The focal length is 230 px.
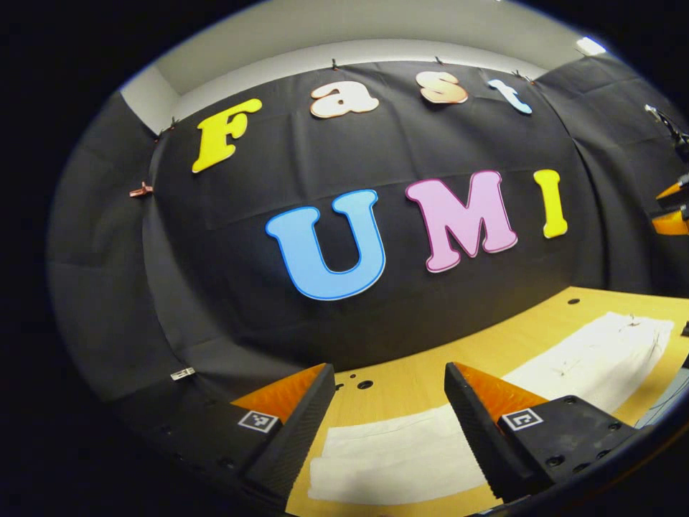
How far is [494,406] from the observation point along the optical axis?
6.5cm

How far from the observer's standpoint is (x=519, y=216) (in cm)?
59.3

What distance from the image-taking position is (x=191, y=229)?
0.65m

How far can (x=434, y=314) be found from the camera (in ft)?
2.15

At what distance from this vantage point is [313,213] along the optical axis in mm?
622

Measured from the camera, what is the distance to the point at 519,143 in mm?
556

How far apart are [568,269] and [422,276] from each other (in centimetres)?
69.7

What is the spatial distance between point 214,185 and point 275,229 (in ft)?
0.99

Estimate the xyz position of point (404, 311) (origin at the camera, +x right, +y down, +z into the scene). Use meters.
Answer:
(0.177, 0.182, 0.657)

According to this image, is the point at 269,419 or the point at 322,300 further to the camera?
the point at 322,300

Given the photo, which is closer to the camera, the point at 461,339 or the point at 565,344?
the point at 565,344

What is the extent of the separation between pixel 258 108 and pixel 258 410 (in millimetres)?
903

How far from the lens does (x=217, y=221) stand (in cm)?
64.2

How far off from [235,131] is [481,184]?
0.85 meters

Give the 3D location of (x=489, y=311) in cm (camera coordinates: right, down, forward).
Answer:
(48.2, 20.6, 64.5)

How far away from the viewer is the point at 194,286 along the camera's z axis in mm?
655

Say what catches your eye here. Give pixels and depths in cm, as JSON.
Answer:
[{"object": "wooden table", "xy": [418, 388], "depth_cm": 51.1}]
